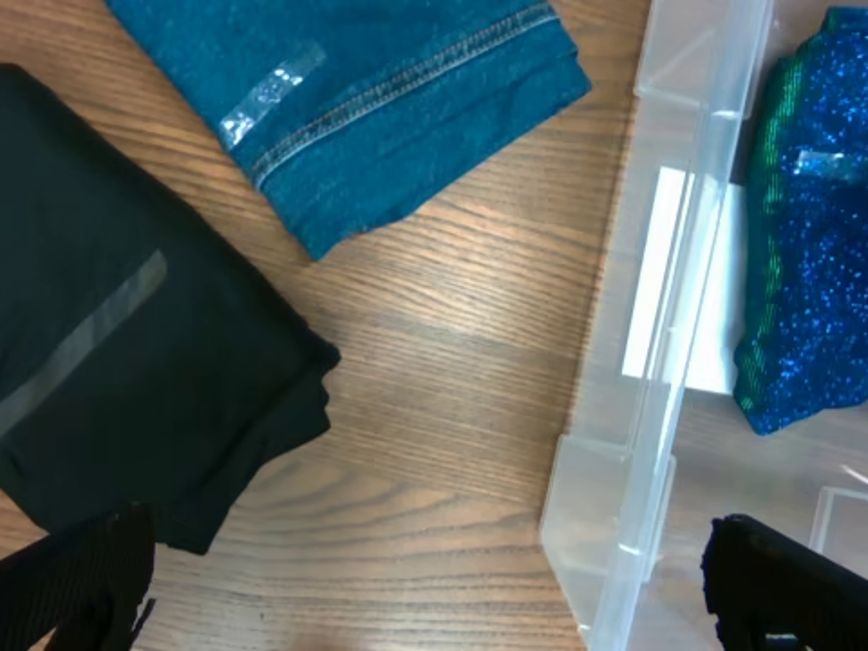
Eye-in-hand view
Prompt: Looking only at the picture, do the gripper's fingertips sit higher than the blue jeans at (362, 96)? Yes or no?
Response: no

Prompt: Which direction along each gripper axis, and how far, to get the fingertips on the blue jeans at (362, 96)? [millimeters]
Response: left 35 millimeters, up 47 millimeters, forward 236 millimeters

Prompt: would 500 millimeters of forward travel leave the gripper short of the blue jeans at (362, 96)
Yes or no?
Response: no

